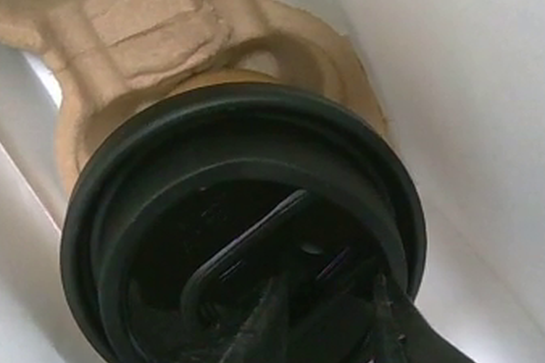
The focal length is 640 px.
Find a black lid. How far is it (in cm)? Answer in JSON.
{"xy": [228, 187], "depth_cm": 15.2}
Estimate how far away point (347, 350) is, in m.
0.168
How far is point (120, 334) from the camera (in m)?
0.157
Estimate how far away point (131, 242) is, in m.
0.147
